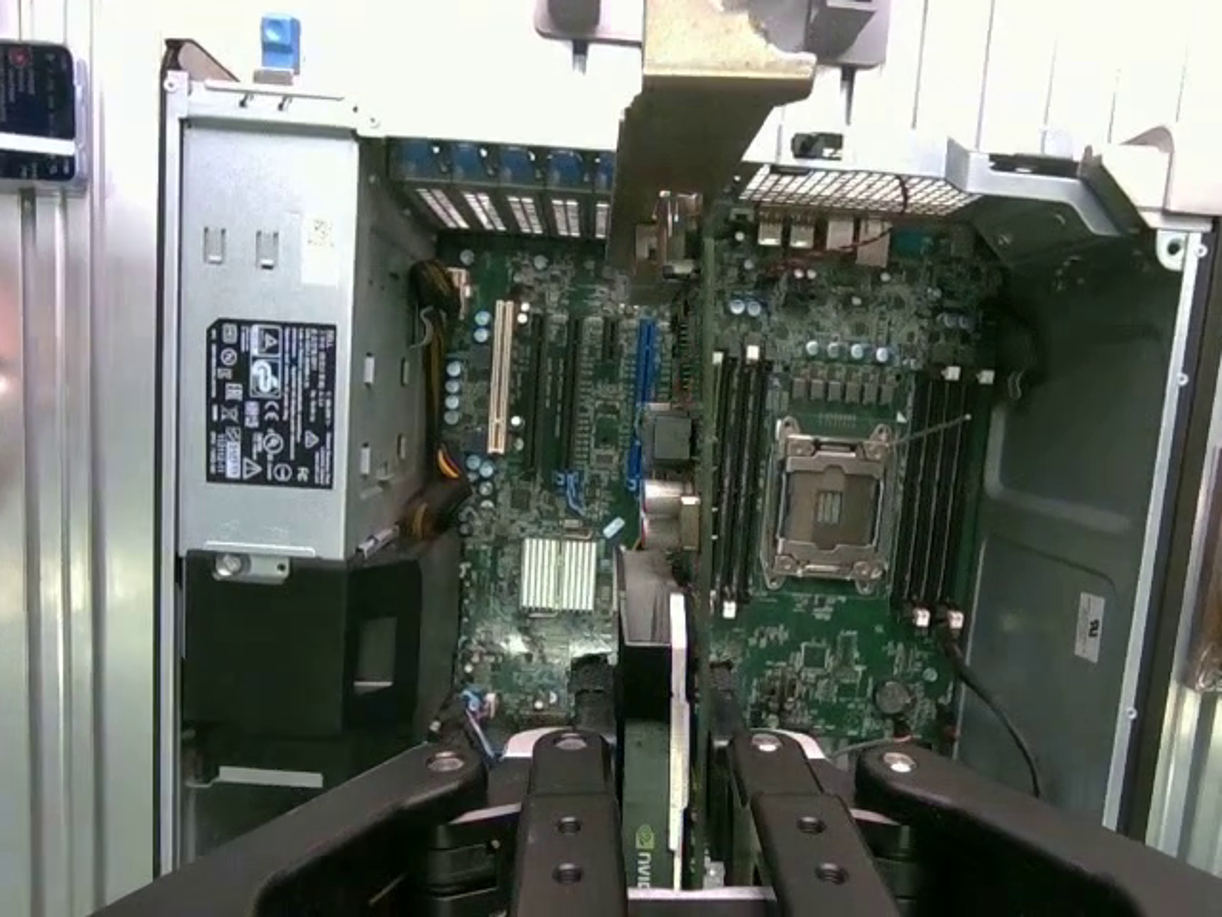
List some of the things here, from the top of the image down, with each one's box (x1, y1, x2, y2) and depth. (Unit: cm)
- black electronic device: [0, 40, 84, 185], 41.9 cm
- green motherboard: [441, 224, 999, 749], 43.8 cm
- black RAM slot: [519, 313, 546, 472], 43.0 cm
- black RAM slot: [558, 317, 582, 472], 42.9 cm
- black RAM slot: [712, 355, 743, 594], 43.7 cm
- black RAM slot: [731, 359, 771, 604], 44.1 cm
- black RAM slot: [722, 359, 758, 602], 44.2 cm
- black RAM slot: [892, 378, 932, 608], 44.7 cm
- black RAM slot: [915, 380, 955, 608], 44.3 cm
- black RAM slot: [928, 382, 968, 604], 44.0 cm
- silver CPU socket: [760, 416, 895, 594], 44.2 cm
- silver heatsink: [519, 539, 598, 615], 44.2 cm

